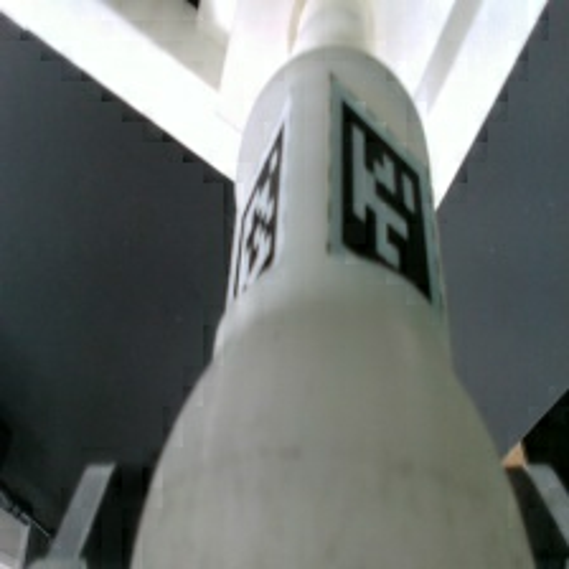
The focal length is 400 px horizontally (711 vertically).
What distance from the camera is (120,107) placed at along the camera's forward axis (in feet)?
0.663

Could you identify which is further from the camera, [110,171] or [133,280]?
[133,280]

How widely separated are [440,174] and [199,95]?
102 millimetres

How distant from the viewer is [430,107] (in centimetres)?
16.0

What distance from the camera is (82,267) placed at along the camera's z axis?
24.6 cm

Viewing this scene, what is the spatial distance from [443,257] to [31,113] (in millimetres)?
223

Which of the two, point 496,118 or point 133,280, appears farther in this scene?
point 133,280

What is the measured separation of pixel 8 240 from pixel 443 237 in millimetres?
254

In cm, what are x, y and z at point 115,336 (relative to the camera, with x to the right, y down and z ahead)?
(-11.6, 2.1, 26.9)

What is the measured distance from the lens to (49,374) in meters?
0.289

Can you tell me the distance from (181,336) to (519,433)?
0.776ft

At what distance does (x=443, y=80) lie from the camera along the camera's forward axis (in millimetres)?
155

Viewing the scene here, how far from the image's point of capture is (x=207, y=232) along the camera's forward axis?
0.752 feet

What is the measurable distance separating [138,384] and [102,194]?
0.307 ft

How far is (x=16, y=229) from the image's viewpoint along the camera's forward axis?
23.8 centimetres

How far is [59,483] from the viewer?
1.135ft

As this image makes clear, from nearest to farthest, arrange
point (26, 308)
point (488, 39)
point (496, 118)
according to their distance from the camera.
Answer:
point (488, 39) → point (496, 118) → point (26, 308)

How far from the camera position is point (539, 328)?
24.3cm

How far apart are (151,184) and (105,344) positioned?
9.1 centimetres

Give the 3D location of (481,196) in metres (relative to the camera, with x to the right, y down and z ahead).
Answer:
(0.100, -0.024, 0.209)

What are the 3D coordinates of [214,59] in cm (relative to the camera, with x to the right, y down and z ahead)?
(-3.1, -5.2, 16.9)

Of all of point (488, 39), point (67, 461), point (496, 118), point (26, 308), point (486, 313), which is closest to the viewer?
point (488, 39)

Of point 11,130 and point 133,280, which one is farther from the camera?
point 133,280
